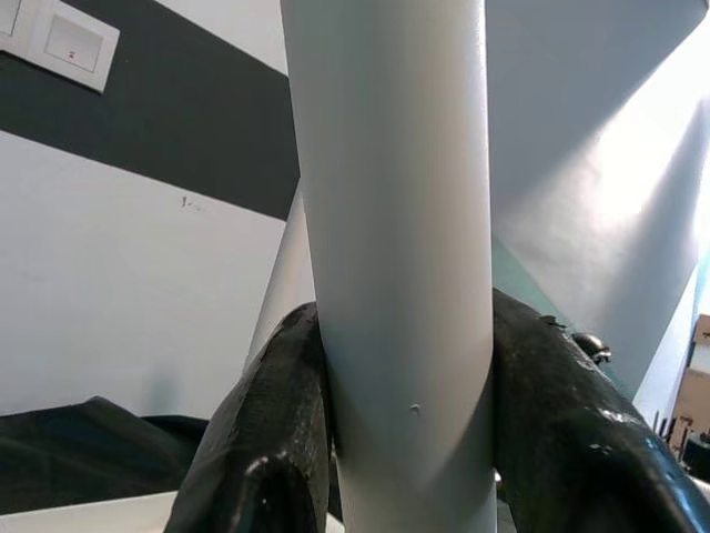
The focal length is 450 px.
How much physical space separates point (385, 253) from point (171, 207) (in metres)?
0.603

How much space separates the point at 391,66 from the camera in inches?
2.43

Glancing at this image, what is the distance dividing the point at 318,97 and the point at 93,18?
1.911 feet

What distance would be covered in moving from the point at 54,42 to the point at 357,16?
0.571 m

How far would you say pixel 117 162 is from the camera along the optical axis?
549 mm

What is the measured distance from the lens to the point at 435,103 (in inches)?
2.50

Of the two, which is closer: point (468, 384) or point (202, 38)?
point (468, 384)

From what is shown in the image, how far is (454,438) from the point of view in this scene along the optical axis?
0.234 feet

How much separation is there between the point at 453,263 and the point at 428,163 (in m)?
0.015

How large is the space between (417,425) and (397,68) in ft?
0.172

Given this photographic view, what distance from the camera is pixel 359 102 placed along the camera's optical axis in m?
0.063

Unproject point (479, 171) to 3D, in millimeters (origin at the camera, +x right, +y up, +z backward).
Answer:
(19, 14, -69)

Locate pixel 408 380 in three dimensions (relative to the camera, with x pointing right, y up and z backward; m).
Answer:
(0.008, -0.017, -0.068)

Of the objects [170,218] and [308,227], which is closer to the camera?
[308,227]

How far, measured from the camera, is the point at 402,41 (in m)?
0.061

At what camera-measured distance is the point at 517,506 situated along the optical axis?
0.067 m

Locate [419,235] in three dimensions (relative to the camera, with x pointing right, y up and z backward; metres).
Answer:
(0.009, 0.004, -0.066)

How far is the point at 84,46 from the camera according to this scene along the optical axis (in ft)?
1.648

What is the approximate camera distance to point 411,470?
7.2 centimetres

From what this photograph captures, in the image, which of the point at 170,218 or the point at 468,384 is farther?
the point at 170,218
